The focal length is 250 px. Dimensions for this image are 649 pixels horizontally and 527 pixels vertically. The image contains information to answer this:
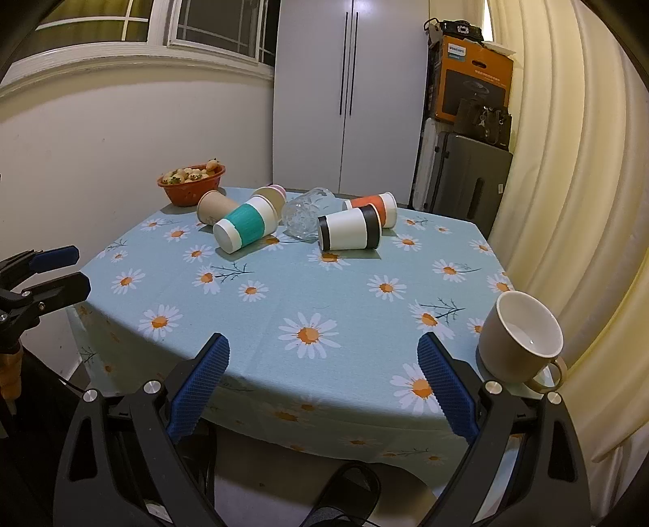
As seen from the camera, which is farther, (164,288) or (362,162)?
(362,162)

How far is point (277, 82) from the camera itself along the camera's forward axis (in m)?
1.334

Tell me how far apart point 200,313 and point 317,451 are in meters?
0.277

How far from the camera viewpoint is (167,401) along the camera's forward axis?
0.063 metres

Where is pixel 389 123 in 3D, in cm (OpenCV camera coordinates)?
(43.9, -94.4, 137.4)

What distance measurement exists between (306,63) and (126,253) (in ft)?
5.278

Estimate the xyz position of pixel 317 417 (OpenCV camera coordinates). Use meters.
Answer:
(-0.004, 0.150, 0.221)

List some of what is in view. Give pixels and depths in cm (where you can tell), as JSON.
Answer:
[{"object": "teal-banded cup", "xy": [248, 227], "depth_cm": 37.2}, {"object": "black-banded cup", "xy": [351, 231], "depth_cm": 37.6}, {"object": "beige mug", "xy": [521, 345]}, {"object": "clear glass", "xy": [304, 217]}, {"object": "orange-banded cup", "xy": [384, 203], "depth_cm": 43.9}]

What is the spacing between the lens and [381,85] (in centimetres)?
123.3

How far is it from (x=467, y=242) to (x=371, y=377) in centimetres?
39.7

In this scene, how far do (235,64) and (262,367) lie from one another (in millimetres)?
1431

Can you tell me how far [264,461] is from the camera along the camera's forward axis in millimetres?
447

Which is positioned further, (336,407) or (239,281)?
(239,281)

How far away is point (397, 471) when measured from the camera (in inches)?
17.06

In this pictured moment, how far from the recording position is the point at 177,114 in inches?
29.27

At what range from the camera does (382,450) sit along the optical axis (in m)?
0.256

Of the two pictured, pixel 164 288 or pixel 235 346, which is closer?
pixel 235 346

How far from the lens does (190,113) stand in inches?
31.95
